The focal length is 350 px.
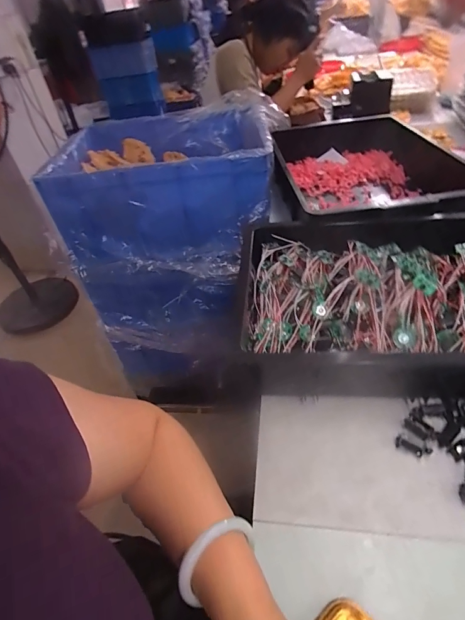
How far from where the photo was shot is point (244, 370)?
1.057 meters

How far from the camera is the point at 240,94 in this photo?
97.8 centimetres

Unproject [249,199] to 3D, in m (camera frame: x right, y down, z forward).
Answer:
(0.039, -0.250, 0.794)

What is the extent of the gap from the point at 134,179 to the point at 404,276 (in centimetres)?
57.3

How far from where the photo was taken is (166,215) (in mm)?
824

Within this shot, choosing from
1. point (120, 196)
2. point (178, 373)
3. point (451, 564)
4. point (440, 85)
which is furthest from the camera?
point (440, 85)

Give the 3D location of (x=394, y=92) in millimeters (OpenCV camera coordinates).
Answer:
(553, -742, 1204)

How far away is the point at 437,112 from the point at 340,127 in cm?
60.4

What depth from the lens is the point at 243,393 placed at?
105.2 centimetres

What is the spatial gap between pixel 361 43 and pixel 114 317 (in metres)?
2.324

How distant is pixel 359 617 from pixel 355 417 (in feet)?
0.625

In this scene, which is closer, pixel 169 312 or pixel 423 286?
pixel 423 286

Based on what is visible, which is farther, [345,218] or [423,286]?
[345,218]

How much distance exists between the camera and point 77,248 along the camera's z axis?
0.875 m

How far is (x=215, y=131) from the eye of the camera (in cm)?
104.7

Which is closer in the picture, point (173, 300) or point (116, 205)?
point (116, 205)

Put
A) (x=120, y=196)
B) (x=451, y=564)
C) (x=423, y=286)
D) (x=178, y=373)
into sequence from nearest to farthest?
(x=451, y=564) → (x=423, y=286) → (x=120, y=196) → (x=178, y=373)

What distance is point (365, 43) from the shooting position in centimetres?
217.5

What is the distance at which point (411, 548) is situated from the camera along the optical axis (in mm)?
330

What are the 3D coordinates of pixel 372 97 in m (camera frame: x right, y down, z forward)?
(0.456, -0.689, 1.143)

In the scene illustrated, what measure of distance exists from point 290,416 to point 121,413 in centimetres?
20.7

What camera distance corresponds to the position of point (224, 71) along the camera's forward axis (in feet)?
3.844

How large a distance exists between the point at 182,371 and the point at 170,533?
0.807 metres
